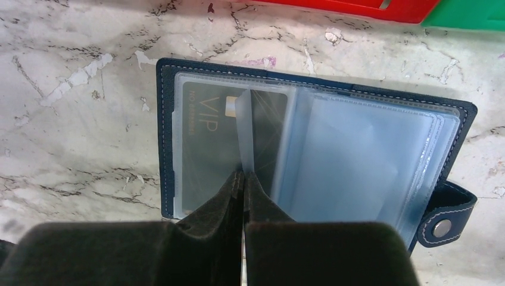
State whether the grey credit card appears left or right of the gripper.
Looks like left.
Align with the card holder near (357, 144): left or right?
Right!
find the forward offset of the card holder near (357, 144) from the fingertips along the gripper's pointing direction
Approximately 0.6 cm.
